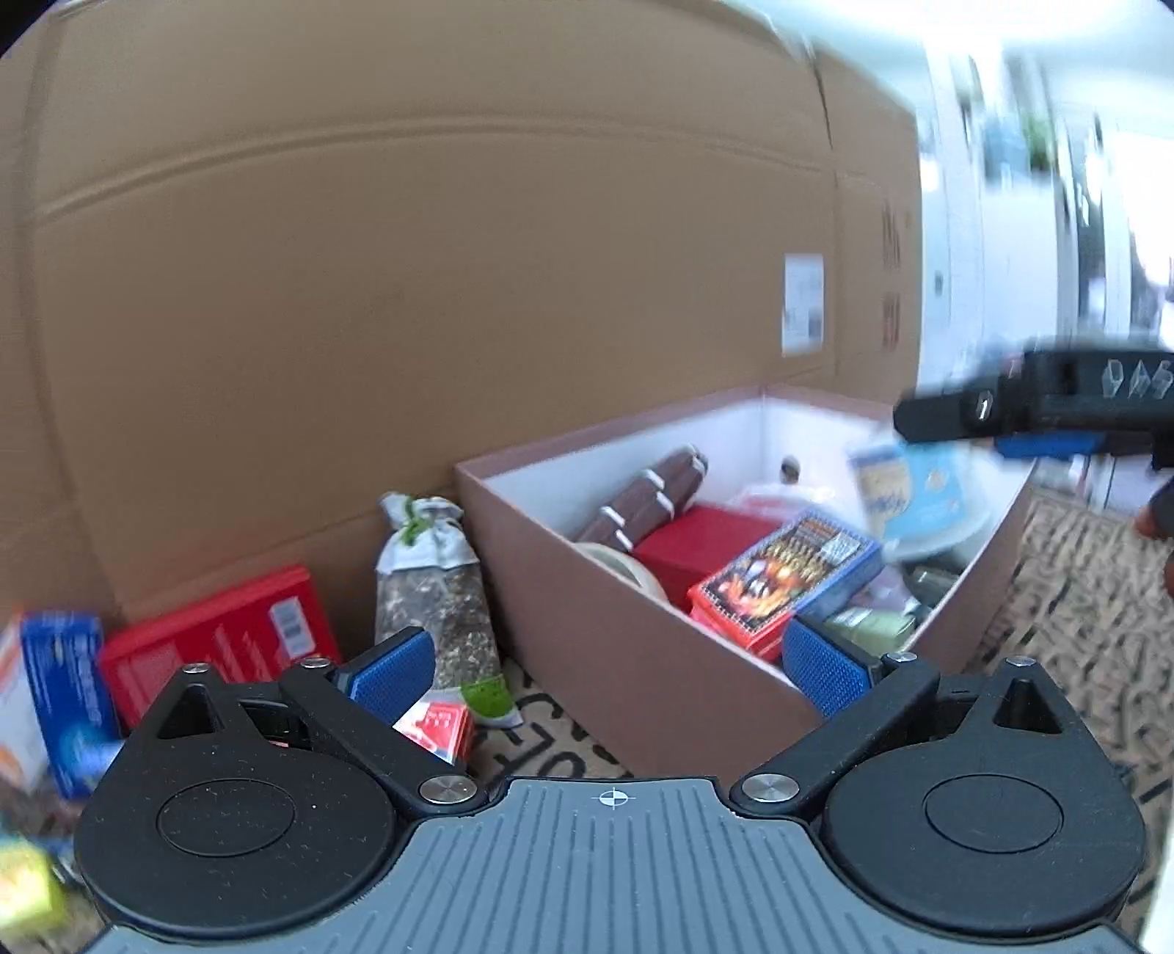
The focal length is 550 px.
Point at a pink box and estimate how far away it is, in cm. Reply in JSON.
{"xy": [587, 625], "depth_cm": 23.2}
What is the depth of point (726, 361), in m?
0.44
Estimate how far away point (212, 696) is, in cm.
7.4
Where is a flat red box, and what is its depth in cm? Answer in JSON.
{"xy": [221, 637], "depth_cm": 21.8}
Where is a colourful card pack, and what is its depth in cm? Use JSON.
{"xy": [792, 572], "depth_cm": 26.4}
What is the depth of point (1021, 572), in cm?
35.5
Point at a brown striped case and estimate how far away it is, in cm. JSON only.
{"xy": [647, 492], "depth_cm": 35.7}
